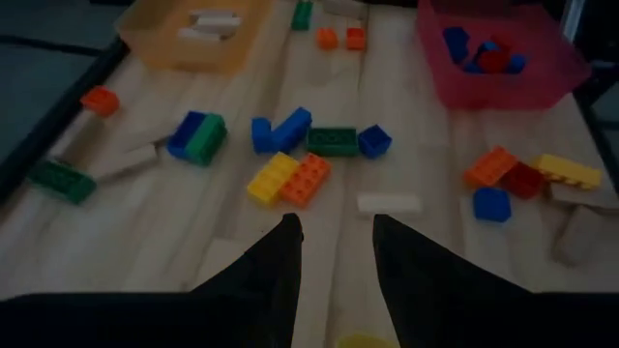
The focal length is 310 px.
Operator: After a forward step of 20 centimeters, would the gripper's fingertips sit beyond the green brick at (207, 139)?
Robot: nope
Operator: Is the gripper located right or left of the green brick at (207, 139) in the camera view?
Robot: right
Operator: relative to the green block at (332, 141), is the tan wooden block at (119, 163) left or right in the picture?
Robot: left
